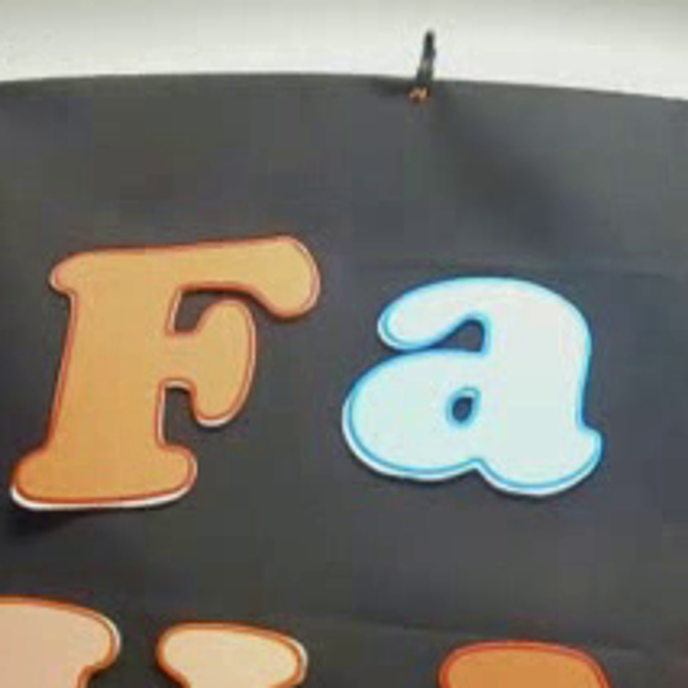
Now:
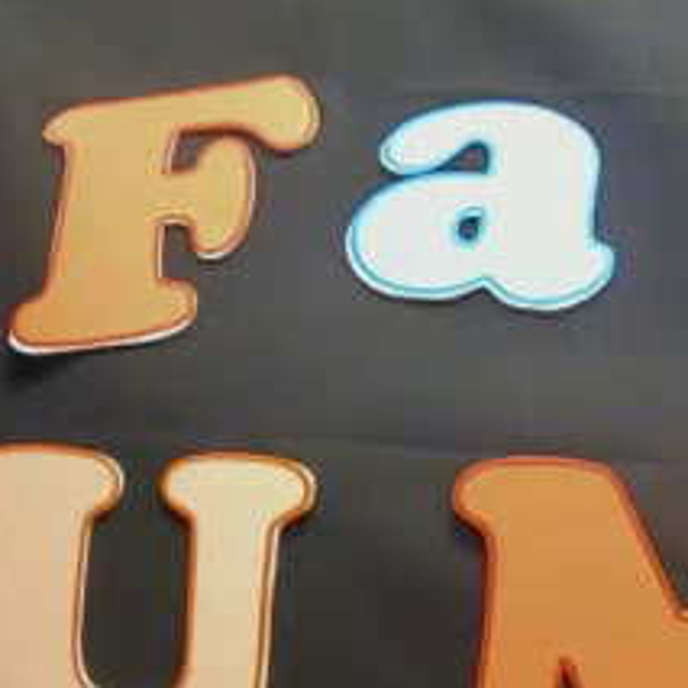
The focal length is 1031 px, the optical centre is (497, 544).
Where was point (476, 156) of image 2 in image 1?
[471, 334]
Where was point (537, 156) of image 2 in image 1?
[531, 336]
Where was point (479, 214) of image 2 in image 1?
[473, 395]
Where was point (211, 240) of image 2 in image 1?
[211, 406]
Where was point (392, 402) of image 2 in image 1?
[383, 580]
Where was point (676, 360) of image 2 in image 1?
[657, 547]
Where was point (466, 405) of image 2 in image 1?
[455, 586]
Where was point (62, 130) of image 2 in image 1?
[69, 278]
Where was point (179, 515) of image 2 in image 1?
[173, 680]
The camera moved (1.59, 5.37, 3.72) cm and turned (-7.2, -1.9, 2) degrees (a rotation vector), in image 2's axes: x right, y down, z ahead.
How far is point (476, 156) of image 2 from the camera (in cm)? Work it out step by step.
In image 1: (471, 334)
Lens distortion: too large to triangulate
Depth by eye ≈ 83.6 cm
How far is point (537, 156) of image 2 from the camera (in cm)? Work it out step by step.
In image 1: (531, 336)
Lens distortion: too large to triangulate
Depth by eye ≈ 82.0 cm
